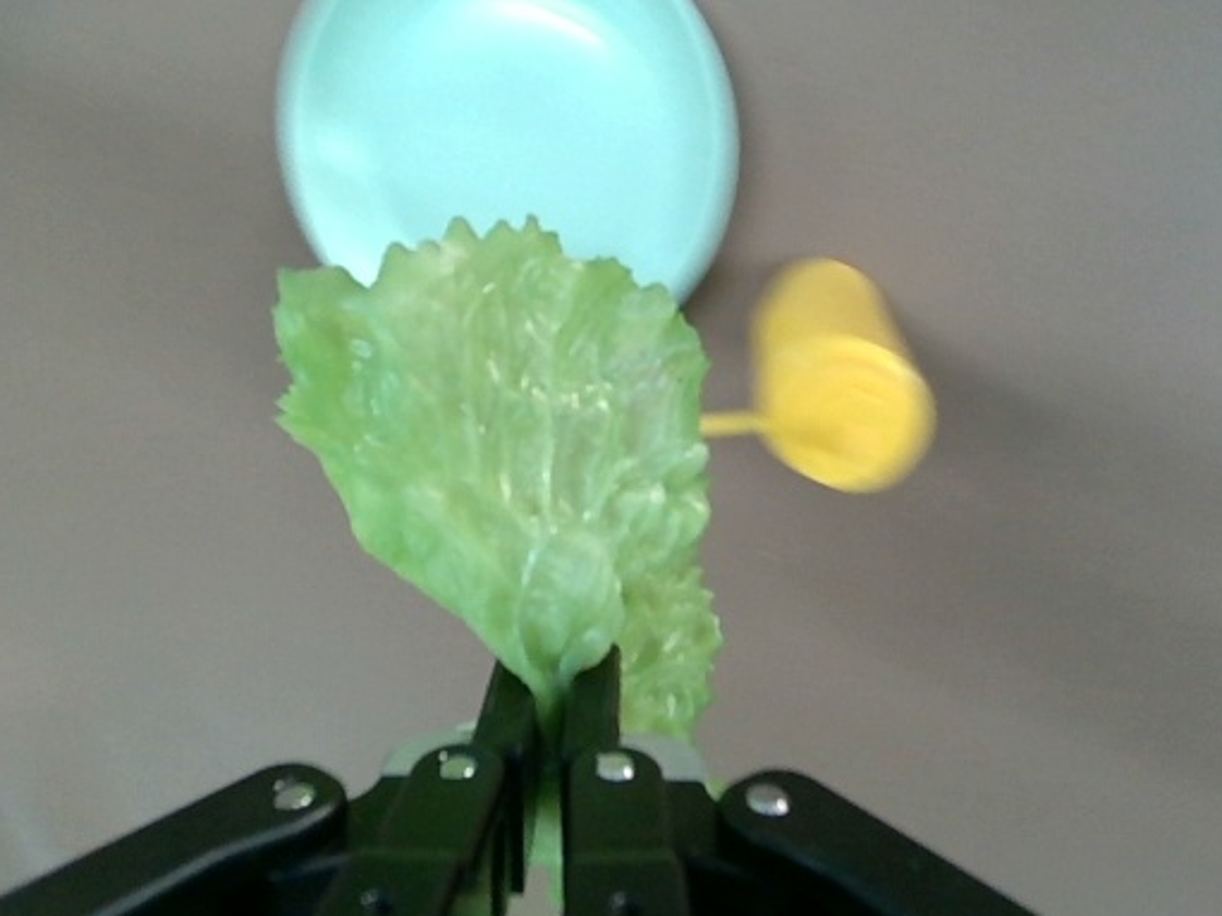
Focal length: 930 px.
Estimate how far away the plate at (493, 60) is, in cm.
40.4
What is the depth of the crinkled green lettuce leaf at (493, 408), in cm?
16.5
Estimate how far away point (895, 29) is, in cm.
37.6
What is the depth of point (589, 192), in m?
0.413
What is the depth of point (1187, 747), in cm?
43.3
